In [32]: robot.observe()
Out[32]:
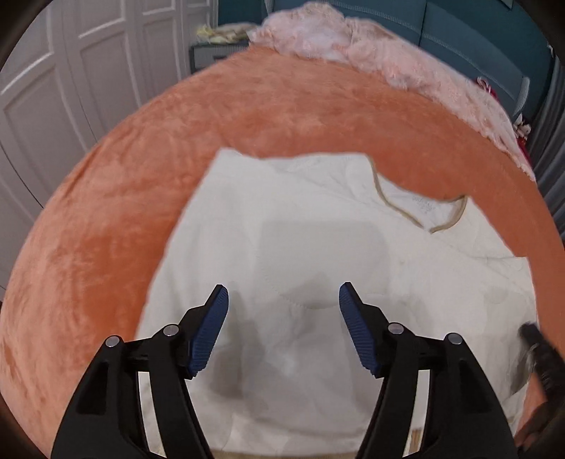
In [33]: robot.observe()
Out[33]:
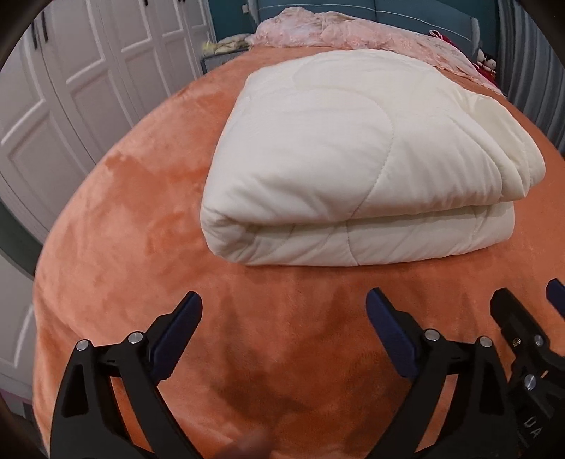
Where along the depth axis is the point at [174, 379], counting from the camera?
approx. 11.0 cm
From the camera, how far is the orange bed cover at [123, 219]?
approx. 20.1 cm
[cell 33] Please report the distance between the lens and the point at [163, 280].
approx. 15.5 cm
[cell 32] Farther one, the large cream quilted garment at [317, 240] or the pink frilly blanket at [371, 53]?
the pink frilly blanket
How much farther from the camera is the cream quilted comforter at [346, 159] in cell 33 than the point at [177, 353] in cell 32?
3.1 cm
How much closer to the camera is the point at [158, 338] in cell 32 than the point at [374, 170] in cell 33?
2.8 cm
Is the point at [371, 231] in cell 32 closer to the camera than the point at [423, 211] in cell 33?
no
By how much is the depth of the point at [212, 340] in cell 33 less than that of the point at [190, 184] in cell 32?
11.3 cm
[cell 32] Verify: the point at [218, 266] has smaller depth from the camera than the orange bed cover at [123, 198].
yes
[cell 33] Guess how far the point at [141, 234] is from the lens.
approx. 18.6 cm
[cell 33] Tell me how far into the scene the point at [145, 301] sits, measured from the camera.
approx. 14.4 cm
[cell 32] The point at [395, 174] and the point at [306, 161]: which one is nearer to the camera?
the point at [306, 161]
